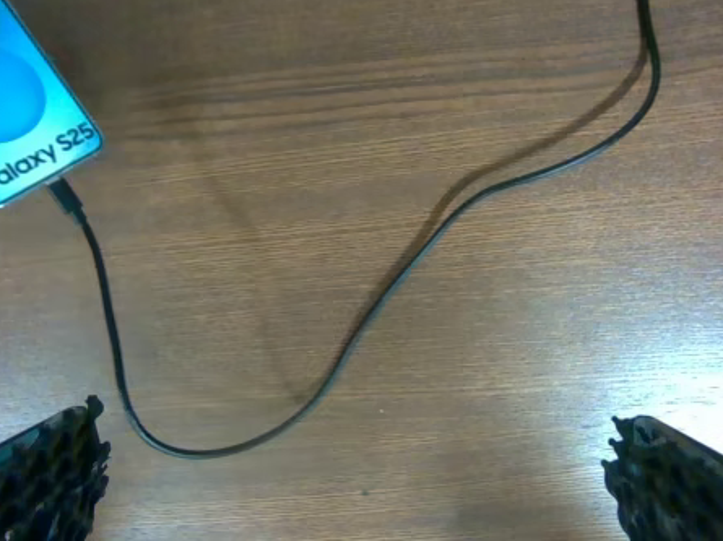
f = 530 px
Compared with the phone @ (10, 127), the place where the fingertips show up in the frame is lower.
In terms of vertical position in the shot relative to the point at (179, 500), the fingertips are further up.
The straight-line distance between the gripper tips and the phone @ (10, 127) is 0.271m.
